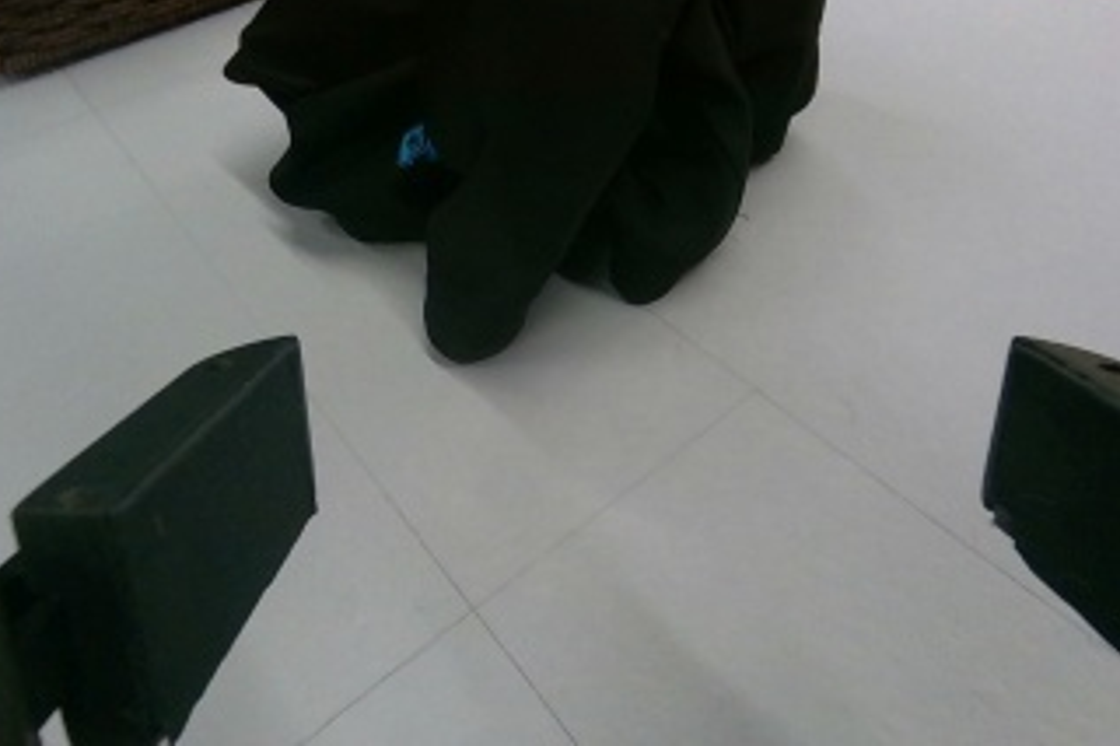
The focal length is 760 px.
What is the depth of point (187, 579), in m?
0.069
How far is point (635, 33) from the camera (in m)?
0.192
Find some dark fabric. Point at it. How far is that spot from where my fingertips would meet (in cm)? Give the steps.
Where the fingertips would meet: at (636, 369), depth ≈ 11.2 cm
Dark fabric: at (586, 36), depth ≈ 18.9 cm
Ahead = object depth − fingertip depth = 18.9 − 11.2 = 7.7 cm
Right of the fingertips ≈ -0.6 cm
Down from the fingertips ≈ -7.8 cm
Distance = √(ahead² + right² + down²) = √(7.7² + (-0.6)² + (-7.8)²) = 11.0 cm
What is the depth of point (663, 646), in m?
0.165
